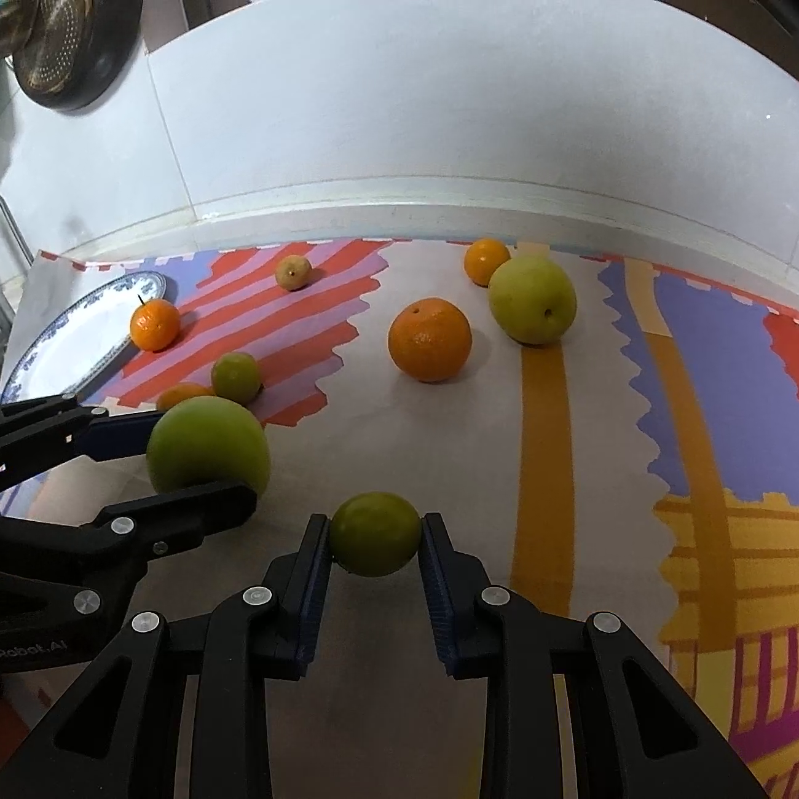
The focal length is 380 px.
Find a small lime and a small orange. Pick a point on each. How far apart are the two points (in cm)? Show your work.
Small lime: at (374, 531), depth ≈ 10.4 cm
Small orange: at (429, 339), depth ≈ 17.1 cm
Difference in the image plane ≈ 7.4 cm
Depth difference = 17.1 - 10.4 = 6.7 cm
Total distance = √(difference in the image plane² + depth difference²) = √(7.4² + 6.7²) = 10.0 cm
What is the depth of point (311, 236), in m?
0.300
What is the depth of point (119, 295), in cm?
32.8
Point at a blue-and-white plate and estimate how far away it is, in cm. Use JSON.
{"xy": [87, 337], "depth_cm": 29.3}
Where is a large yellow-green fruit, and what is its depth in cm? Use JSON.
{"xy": [207, 439], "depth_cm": 11.9}
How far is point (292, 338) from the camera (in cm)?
23.0
